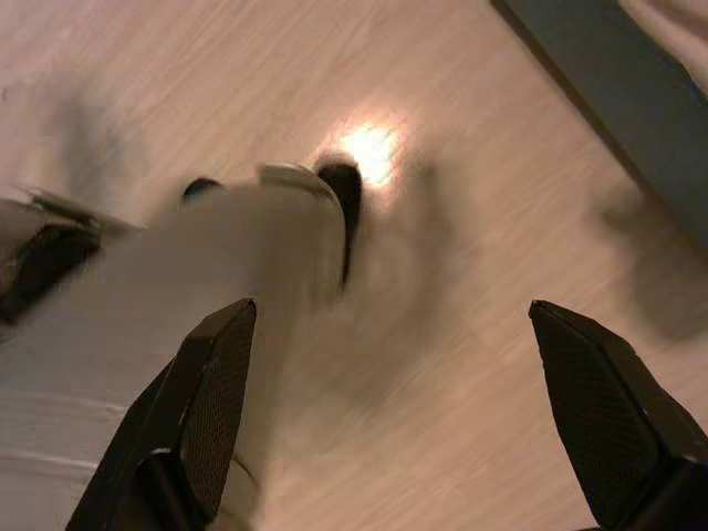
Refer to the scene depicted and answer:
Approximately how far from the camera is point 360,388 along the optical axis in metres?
0.617

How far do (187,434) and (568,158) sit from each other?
609 millimetres

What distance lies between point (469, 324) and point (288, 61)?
0.422 metres

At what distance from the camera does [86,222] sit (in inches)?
14.86

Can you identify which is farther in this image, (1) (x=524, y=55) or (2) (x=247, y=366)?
(1) (x=524, y=55)

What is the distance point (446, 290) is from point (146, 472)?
55.9 centimetres

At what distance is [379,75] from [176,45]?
26.8 centimetres

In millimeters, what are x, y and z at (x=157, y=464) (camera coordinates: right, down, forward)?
(-29, 31, 67)

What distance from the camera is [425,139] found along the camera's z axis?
0.580 m

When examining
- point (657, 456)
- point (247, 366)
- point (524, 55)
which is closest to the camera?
point (657, 456)

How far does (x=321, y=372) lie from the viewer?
615mm

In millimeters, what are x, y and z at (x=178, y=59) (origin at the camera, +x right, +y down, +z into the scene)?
(-229, -262, 584)

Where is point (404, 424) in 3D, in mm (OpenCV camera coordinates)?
(71, 232, 631)

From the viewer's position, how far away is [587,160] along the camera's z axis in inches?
22.56

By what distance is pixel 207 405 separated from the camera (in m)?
0.079

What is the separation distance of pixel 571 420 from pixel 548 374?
0.051 ft

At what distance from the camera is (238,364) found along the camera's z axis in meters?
0.100

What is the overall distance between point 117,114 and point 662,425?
676 mm

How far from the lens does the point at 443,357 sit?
0.618 metres

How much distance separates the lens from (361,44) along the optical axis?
0.568 m

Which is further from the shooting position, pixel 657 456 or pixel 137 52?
pixel 137 52

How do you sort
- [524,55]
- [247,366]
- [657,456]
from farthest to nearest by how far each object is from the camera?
1. [524,55]
2. [247,366]
3. [657,456]
